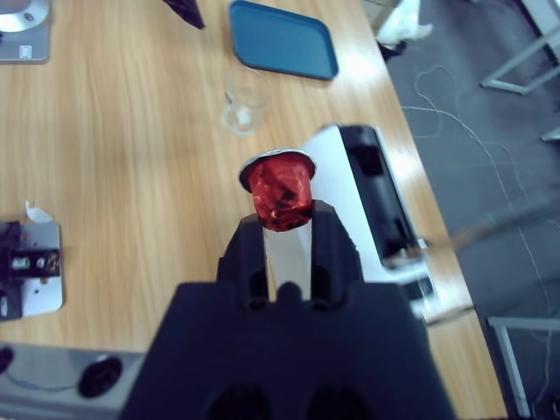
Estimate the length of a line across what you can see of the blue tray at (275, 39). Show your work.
Physical span ≈ 23.2 cm
Edges: (231, 29), (335, 56)
Span in the image = √((335 - 231)² + (56 - 29)²) = 107 px
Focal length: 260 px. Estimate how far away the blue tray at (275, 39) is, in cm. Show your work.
Depth = focal length × physical span / span in the image = 260 × 23.2 / 107 = 56.4 cm
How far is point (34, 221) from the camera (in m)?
0.318
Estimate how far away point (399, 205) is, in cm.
26.1
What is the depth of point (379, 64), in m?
0.640
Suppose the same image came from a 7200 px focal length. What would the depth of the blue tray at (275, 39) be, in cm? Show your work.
Depth = focal length × physical span / span in the image = 7200 × 23.2 / 107 = 1561.1 cm
